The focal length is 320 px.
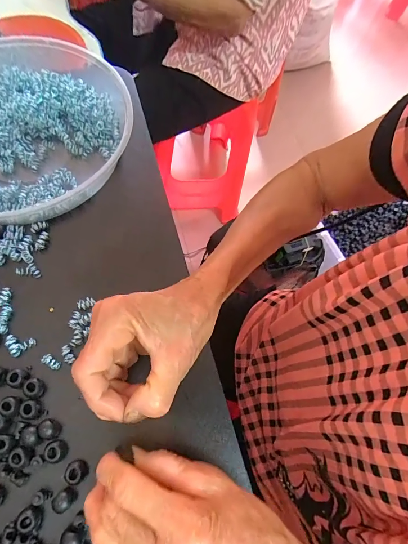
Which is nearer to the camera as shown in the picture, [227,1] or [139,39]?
[227,1]

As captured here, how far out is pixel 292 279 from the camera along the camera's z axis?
823mm

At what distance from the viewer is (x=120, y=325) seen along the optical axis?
19.8 centimetres

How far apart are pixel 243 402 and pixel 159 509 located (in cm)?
28.0

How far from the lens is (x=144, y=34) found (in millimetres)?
818

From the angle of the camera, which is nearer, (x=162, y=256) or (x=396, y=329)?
(x=396, y=329)

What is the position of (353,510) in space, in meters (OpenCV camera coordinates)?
(0.129, 0.212, 0.282)

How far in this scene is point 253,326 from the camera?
0.46 metres

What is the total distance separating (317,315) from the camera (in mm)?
305

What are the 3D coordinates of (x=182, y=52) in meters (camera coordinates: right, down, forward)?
(-0.055, -0.464, 0.724)

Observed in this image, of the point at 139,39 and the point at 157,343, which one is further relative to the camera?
the point at 139,39

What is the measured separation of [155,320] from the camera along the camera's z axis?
0.677ft

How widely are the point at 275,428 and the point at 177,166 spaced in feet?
3.84

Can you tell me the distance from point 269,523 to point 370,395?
124 millimetres

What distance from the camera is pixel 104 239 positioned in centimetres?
33.1

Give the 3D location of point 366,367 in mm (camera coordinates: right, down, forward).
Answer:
(126, 78, 264)

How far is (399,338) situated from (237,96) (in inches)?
27.36

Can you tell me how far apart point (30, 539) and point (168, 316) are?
0.18 metres

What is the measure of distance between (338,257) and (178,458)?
838mm

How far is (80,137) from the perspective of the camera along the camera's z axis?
34.4 cm

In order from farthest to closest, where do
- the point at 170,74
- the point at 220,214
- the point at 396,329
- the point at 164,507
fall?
the point at 220,214, the point at 170,74, the point at 396,329, the point at 164,507

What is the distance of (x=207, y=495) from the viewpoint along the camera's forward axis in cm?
17.9

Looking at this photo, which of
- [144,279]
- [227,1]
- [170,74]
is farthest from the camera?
[170,74]
